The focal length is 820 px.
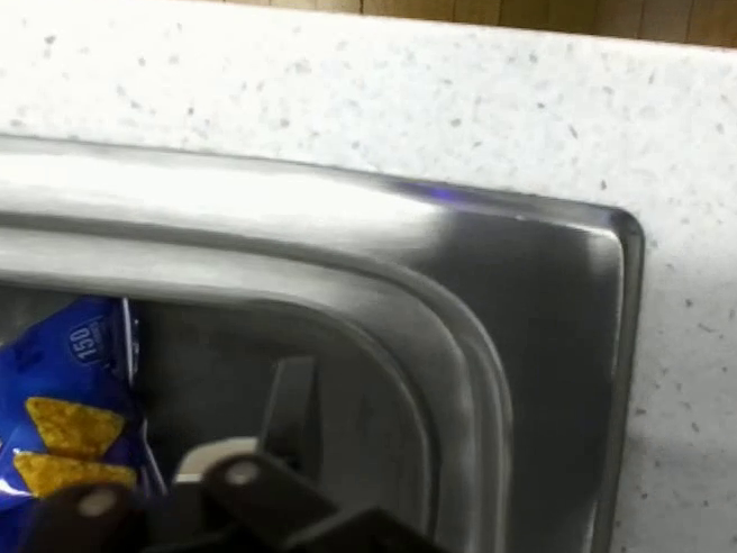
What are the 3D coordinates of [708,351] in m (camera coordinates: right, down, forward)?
(0.093, 0.020, 0.222)

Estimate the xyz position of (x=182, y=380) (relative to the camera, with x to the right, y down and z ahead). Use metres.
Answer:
(-0.083, 0.047, 0.370)

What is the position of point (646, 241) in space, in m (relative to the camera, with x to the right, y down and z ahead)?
(0.074, -0.009, 0.218)

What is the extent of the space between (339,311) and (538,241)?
0.059 metres

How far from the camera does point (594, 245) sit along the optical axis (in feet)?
0.704

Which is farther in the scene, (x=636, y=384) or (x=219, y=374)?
(x=219, y=374)

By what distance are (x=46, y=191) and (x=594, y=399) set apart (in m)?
0.160

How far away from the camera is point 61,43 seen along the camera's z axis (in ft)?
0.722

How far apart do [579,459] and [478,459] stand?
28mm

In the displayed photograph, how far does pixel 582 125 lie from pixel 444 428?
92mm

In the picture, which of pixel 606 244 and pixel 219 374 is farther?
pixel 219 374

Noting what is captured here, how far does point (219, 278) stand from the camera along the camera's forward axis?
0.763ft

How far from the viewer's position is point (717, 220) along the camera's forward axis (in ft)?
0.708

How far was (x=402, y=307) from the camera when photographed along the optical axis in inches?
9.00

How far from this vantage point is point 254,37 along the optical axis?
21.6 cm

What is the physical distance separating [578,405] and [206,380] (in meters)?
0.195

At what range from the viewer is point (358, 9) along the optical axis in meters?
1.060

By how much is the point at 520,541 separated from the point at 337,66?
0.466 feet

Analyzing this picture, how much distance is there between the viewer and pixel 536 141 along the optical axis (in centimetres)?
21.6

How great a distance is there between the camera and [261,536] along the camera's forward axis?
99 mm
